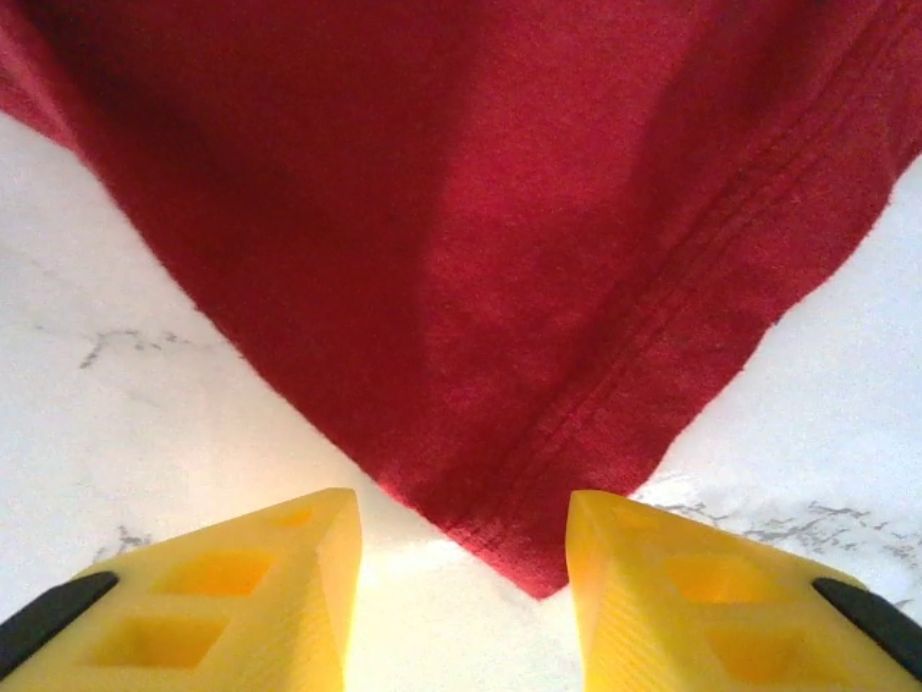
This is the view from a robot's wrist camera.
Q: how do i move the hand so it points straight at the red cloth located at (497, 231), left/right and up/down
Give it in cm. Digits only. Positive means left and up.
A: (-0.5, 4.3)
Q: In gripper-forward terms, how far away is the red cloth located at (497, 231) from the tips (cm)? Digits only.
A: 2.2
